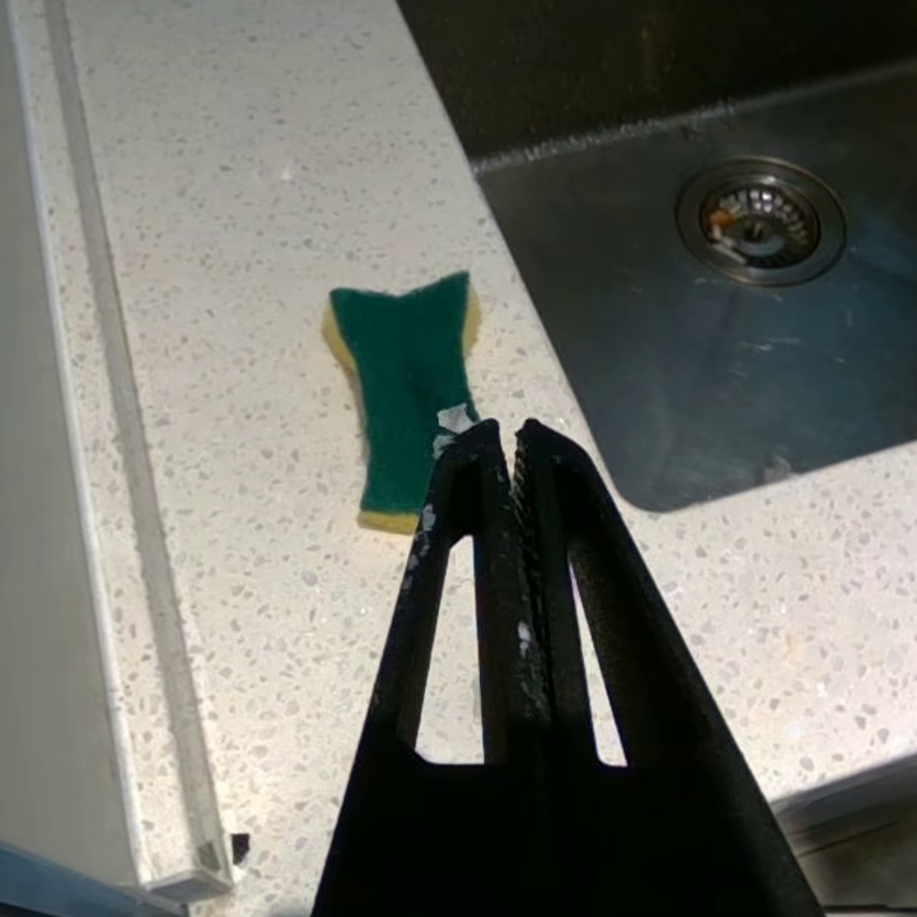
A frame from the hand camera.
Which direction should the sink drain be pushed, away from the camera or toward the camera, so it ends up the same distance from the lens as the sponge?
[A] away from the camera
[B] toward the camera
B
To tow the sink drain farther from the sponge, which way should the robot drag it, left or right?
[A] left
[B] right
B
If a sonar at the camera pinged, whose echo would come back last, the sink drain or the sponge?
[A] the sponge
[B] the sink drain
B
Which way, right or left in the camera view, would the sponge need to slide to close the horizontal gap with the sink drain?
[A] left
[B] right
B
